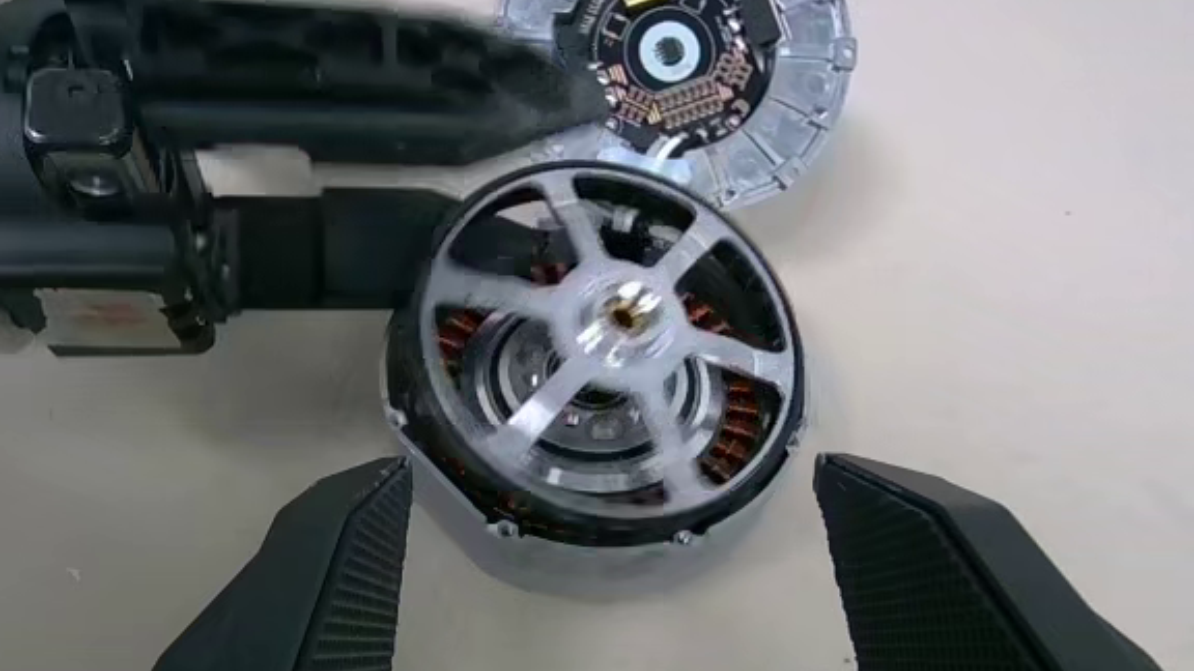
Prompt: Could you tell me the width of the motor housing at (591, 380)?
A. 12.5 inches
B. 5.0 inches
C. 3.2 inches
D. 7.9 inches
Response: C.

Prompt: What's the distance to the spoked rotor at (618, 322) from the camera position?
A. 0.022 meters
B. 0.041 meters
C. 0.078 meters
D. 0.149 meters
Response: D.

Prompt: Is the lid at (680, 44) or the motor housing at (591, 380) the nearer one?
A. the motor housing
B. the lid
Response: A.

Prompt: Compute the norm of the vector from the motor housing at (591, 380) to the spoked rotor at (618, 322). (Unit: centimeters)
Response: 1.2 centimeters

